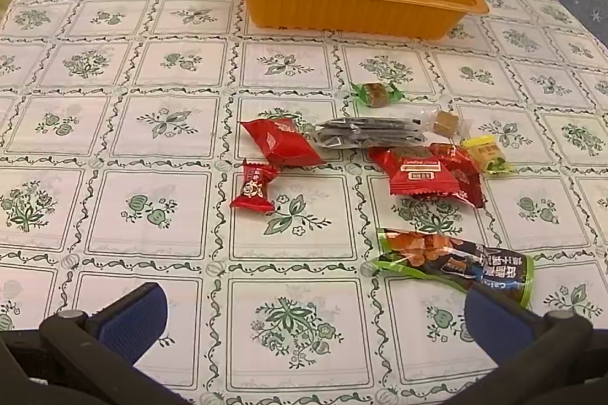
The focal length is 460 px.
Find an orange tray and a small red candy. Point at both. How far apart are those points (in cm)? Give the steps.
Orange tray: pixel (354, 0), depth ~ 43.2 cm
Small red candy: pixel (256, 187), depth ~ 31.3 cm
Offset across the image ~ 19.9 cm
Depth offset = 43.2 - 31.3 = 11.9 cm
Total distance = sqrt(offset across the image**2 + depth offset**2) = sqrt(19.9**2 + 11.9**2) = 23.2 cm
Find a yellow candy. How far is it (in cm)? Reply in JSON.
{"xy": [487, 155], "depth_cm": 36.9}
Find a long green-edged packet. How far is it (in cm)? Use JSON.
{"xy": [455, 264], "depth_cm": 28.6}
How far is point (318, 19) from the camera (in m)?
0.459
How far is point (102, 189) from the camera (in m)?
0.318
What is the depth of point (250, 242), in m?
0.306
